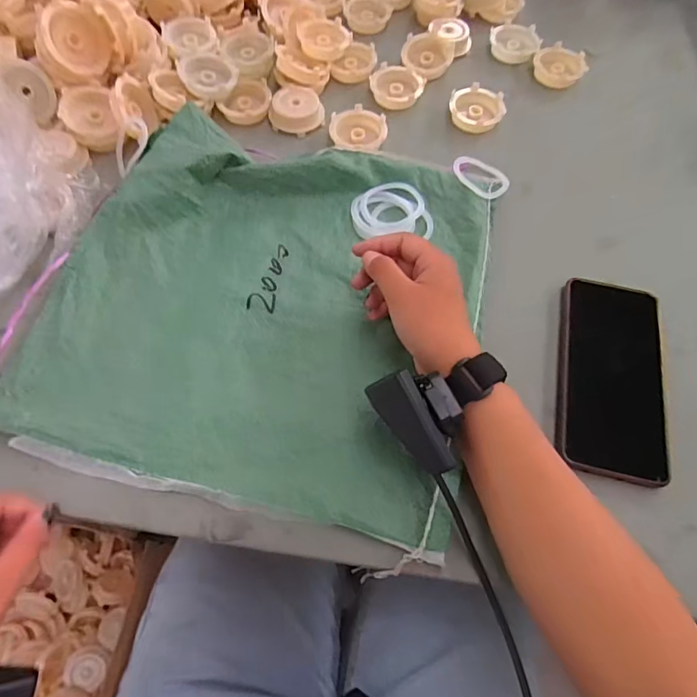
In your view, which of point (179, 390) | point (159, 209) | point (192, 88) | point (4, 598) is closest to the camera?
point (4, 598)

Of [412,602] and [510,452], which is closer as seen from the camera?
[510,452]

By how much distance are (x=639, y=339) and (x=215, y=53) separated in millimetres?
491

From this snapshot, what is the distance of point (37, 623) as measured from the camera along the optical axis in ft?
2.28

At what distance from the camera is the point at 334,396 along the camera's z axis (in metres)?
0.35

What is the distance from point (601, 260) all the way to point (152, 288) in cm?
40.2

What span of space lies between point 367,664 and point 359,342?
27.7cm

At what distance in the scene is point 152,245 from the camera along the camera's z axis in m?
0.41

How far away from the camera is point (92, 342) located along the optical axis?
0.37 metres

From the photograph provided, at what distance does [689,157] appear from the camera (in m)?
0.47

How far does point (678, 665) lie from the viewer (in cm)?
22.5

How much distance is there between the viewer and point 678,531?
32.0cm

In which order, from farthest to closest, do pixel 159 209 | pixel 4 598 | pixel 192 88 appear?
pixel 192 88 > pixel 159 209 > pixel 4 598

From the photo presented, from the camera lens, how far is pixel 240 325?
0.38 m

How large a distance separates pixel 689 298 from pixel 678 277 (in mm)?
21

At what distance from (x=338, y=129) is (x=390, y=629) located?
0.48 meters

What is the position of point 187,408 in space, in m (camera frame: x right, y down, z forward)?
(-0.122, 0.045, 0.349)

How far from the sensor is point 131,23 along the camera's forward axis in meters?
0.43

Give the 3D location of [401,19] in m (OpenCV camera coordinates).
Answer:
(0.065, -0.408, 0.572)

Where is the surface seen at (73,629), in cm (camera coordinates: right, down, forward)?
(-40.9, 41.9, 68.7)

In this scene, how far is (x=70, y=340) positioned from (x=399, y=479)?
0.28 m

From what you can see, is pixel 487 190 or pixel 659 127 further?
pixel 659 127

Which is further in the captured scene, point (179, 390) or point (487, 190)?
point (487, 190)
